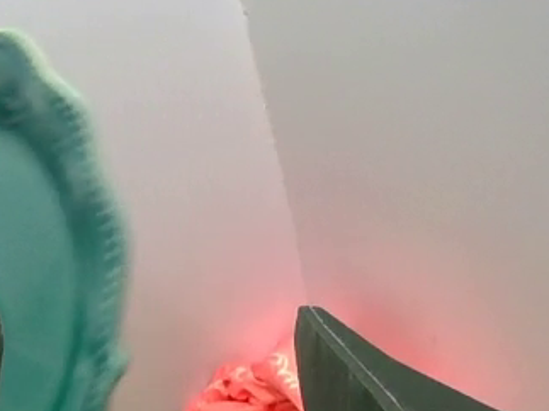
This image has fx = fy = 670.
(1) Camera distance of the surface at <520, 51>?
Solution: 567 mm.
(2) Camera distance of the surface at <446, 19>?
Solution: 605 mm.
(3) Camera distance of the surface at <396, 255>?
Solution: 789 mm.
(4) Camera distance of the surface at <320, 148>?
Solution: 808 mm.
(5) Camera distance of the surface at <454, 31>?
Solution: 603 mm.
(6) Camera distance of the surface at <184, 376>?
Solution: 862 mm.
